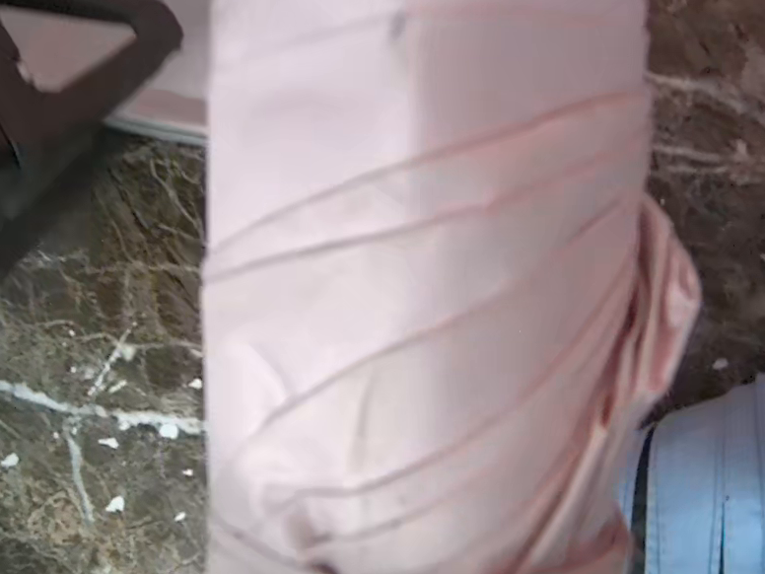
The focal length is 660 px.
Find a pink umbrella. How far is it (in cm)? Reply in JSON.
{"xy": [449, 276], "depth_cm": 5.7}
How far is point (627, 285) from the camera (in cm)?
6.5
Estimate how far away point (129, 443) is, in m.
0.266
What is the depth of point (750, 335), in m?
0.211
